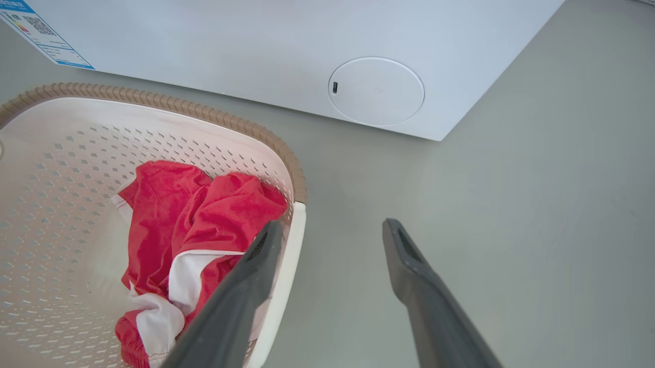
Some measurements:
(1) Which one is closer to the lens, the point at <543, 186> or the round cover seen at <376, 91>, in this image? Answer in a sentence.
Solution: Weighing the point at <543, 186> against the round cover seen at <376, 91> for camera distance, the nearer is the round cover seen at <376, 91>.
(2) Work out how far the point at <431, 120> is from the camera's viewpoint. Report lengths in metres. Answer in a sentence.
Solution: The depth of the point at <431, 120> is 0.308 metres.
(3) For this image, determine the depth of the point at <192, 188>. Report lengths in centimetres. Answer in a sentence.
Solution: The range from the camera to the point at <192, 188> is 28.3 centimetres.
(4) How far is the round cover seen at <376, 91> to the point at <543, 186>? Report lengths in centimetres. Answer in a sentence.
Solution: The point at <543, 186> lies at a distance from the round cover seen at <376, 91> of about 26.2 centimetres.
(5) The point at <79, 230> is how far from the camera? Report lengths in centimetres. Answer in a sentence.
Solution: The point at <79, 230> appears at a camera distance of 25.5 centimetres.
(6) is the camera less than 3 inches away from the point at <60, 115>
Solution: No.
